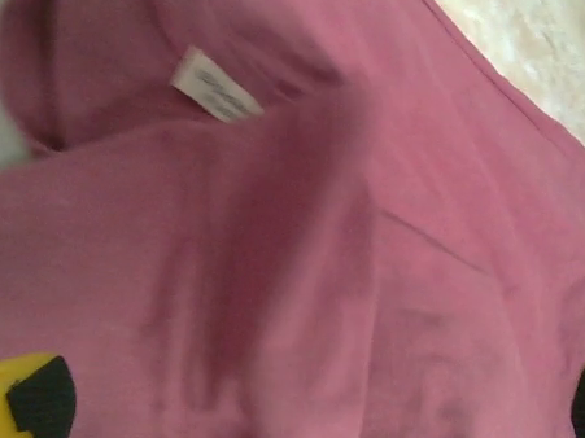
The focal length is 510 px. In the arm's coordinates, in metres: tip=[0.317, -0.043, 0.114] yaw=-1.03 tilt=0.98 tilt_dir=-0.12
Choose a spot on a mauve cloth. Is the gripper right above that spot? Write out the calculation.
Mauve cloth: at (345, 296)
Spot straight below the gripper: (114, 358)
Error right in the image ≈ 0.089 m
Error up in the image ≈ 0.024 m
Image right, in the arm's axes = (cos(yaw), sin(yaw)) = (cos(-1.03), sin(-1.03)) = (0.515, -0.857)
Image up, in the arm's axes = (-sin(yaw), cos(yaw)) = (0.857, 0.515)
Move = error right × image right + error up × image up = 0.089 × (0.515, -0.857) + 0.024 × (0.857, 0.515) = (0.066, -0.064) m
Target = tip + move = (0.317, -0.043) + (0.066, -0.064) = (0.383, -0.107) m
Length of the move = √(0.066² + (-0.064)²) = 0.092 m
Lined up (within 0.02 m)? 0.092 ≥ 0.02, so no
